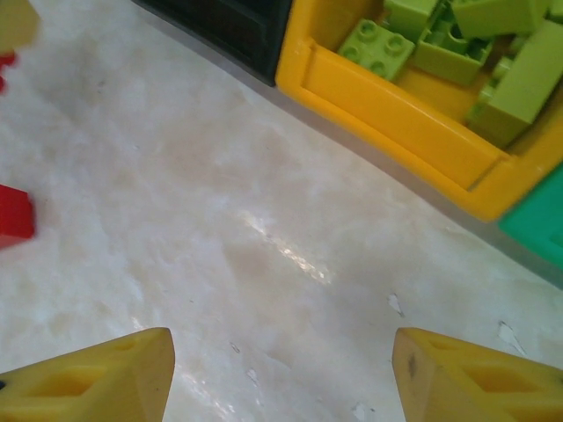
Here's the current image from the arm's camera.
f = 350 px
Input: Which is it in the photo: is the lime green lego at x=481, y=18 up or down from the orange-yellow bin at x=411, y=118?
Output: Up.
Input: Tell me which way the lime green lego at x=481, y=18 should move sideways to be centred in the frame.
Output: Left.
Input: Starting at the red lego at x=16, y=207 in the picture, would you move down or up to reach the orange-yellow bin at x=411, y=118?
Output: Up.
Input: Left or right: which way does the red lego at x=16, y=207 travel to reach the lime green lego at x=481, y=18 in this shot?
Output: Right.
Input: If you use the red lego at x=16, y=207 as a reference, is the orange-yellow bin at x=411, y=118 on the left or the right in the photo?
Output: Right.
